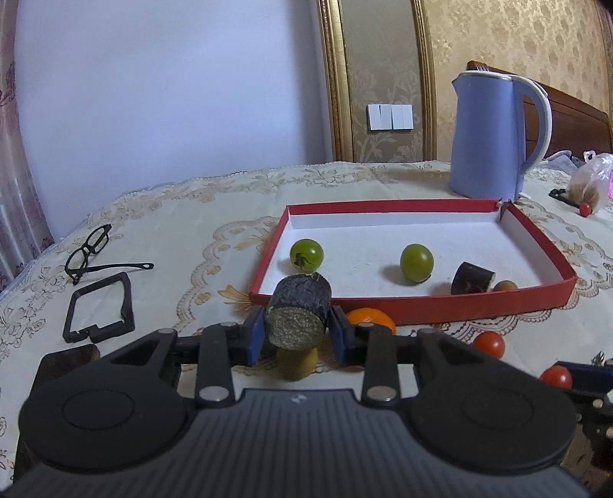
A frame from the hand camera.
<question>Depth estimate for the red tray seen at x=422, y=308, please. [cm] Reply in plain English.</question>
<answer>Roughly 20.3 centimetres.</answer>
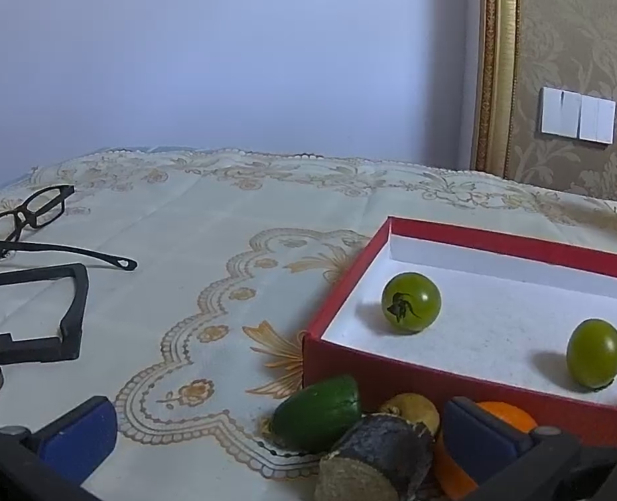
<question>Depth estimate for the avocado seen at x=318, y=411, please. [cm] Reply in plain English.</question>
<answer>Roughly 18.8 centimetres.</answer>
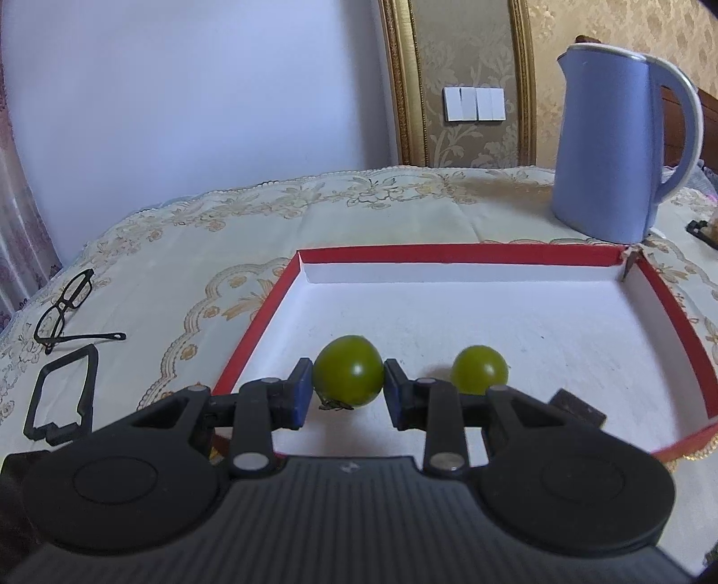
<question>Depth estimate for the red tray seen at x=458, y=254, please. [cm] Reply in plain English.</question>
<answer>Roughly 27.1 centimetres.</answer>
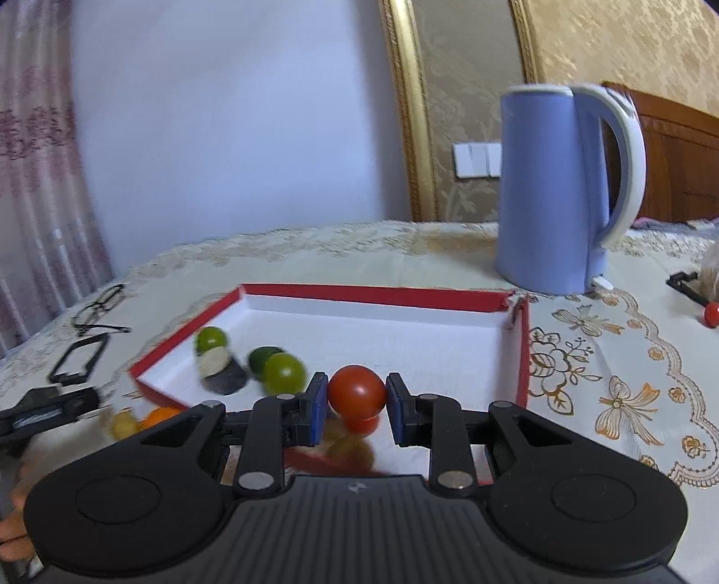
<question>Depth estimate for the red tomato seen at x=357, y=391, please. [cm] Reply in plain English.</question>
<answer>Roughly 12.3 centimetres.</answer>
